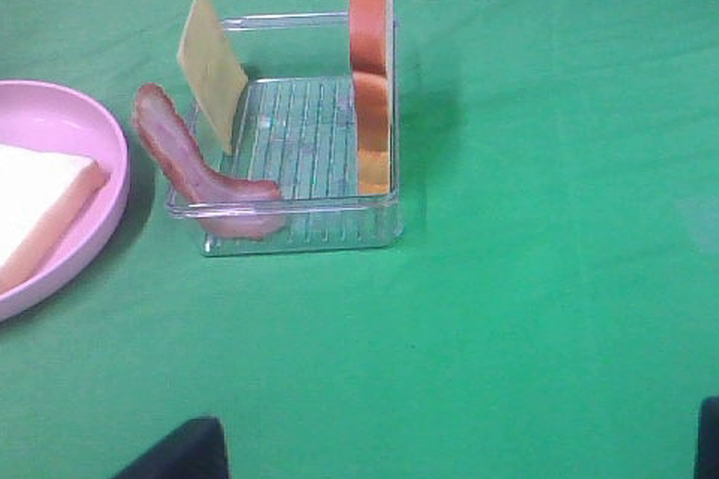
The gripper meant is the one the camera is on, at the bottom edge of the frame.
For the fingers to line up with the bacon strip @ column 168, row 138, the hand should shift 15.5 cm to the left.
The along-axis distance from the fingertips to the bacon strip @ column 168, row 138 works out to 32.9 cm.
